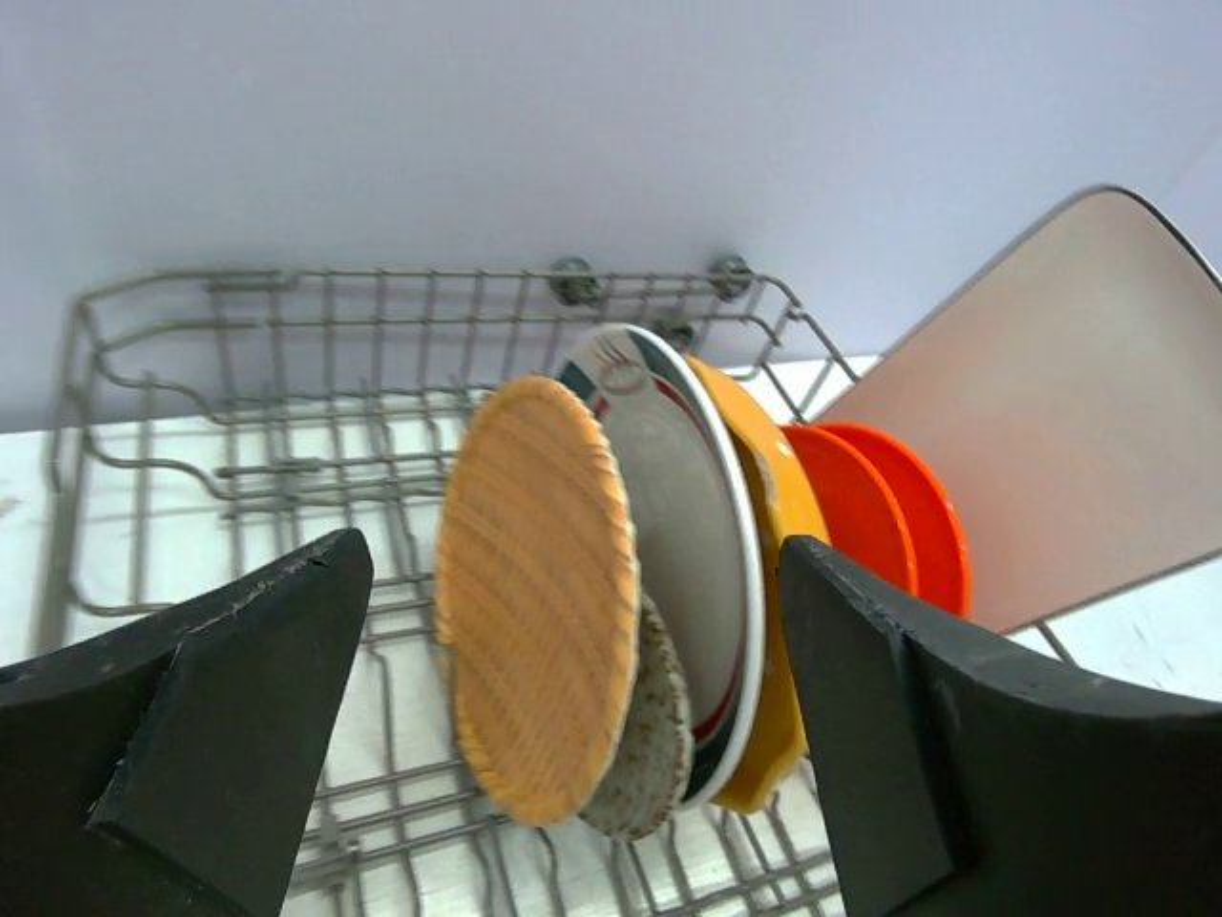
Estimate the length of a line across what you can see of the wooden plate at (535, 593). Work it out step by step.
True size ≈ 17.1 cm
Opposite edges: (538, 377), (538, 824)
Size in the image = 824 - 377 = 447 px
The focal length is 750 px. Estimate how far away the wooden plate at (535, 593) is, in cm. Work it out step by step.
Distance from the camera = focal length · true size / size in the image = 750 · 17.1 / 447 = 28.7 cm
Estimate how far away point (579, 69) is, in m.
0.389
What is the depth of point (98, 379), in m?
0.402
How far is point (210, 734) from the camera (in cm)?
9.0
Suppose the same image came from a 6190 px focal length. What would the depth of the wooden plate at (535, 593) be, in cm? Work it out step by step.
Distance from the camera = focal length · true size / size in the image = 6190 · 17.1 / 447 = 236.8 cm
